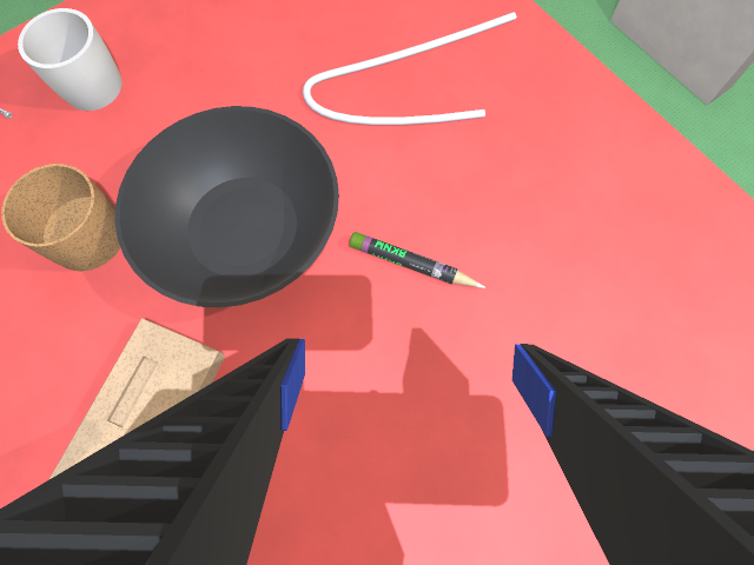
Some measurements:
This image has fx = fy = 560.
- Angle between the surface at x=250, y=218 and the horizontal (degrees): 0
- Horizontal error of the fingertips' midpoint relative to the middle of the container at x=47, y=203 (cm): 24.5
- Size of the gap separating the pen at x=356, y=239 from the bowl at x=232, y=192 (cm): 2.0
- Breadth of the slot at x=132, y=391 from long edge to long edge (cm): 1.1
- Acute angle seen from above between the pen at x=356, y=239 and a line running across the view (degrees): 22
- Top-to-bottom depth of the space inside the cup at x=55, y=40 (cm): 4.3
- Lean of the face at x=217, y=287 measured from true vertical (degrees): 44
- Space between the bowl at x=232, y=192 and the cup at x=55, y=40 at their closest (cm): 7.8
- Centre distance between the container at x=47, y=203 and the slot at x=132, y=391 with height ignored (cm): 11.9
